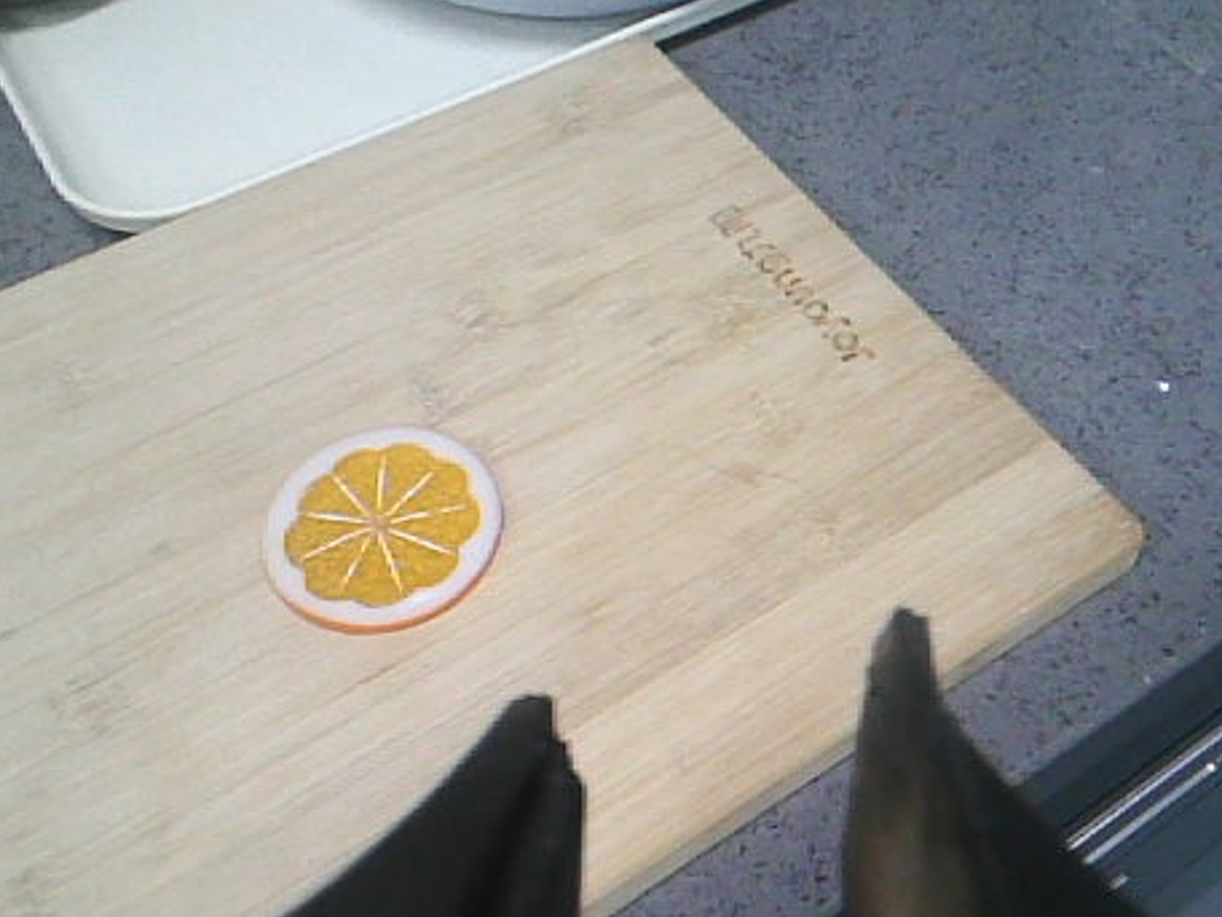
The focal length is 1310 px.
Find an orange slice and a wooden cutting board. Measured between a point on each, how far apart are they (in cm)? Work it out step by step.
Orange slice: pixel (387, 526), depth ≈ 32.3 cm
Wooden cutting board: pixel (743, 449), depth ≈ 34.2 cm
Offset in the image plane ≈ 9.0 cm
Depth offset = 34.2 - 32.3 = 1.9 cm
Straight-line distance = sqrt(offset in the image plane^2 + depth offset^2) = sqrt(9.0^2 + 1.9^2) = 9.2 cm
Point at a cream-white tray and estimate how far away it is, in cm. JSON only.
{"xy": [242, 57], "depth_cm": 44.7}
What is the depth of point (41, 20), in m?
0.457
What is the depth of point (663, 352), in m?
0.361
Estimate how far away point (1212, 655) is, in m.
0.328
